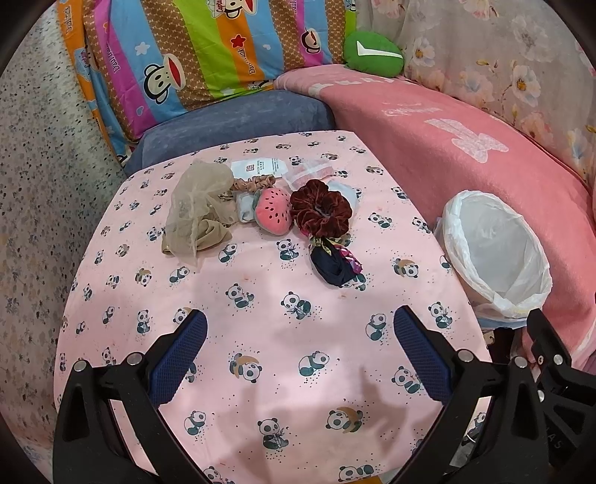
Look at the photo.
the surface at x=439, y=321 range from camera: 22.5 cm
closer: the surface at x=404, y=220 or the surface at x=302, y=50: the surface at x=404, y=220
d(the surface at x=154, y=230, the surface at x=404, y=220): 42.8 cm
nearer of the surface at x=308, y=394 and the surface at x=154, y=230: the surface at x=308, y=394
distance from camera to the surface at x=493, y=274: 38.4 cm
